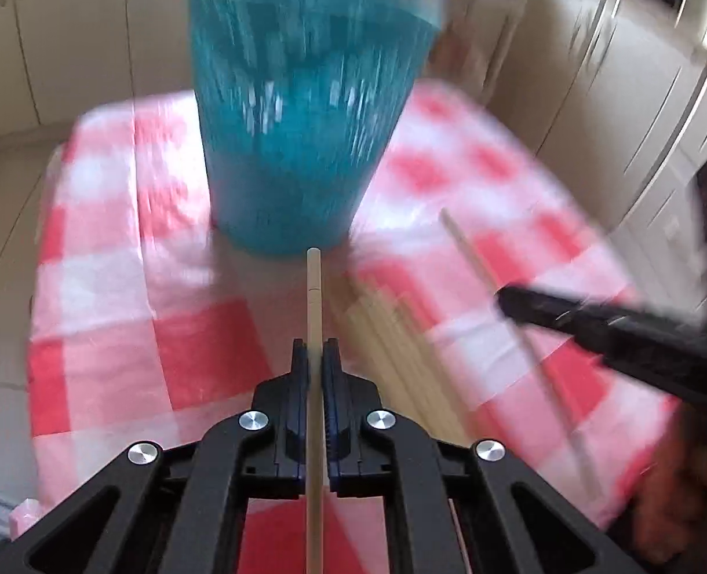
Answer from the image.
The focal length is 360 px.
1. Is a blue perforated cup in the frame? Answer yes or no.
yes
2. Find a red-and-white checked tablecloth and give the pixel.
column 126, row 289
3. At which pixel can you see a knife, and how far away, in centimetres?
This photo doesn't show any knife.
